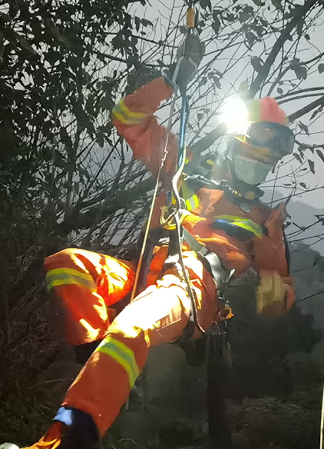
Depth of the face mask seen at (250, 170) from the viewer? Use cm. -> 320.9 centimeters
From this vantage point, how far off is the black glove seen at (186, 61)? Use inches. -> 125.2 inches
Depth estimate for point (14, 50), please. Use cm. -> 337.7 centimeters
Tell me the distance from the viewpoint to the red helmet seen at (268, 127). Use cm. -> 319.3 centimeters
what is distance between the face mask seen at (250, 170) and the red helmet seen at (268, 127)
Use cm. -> 19.6 centimeters
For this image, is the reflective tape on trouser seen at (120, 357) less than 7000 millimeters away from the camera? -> Yep
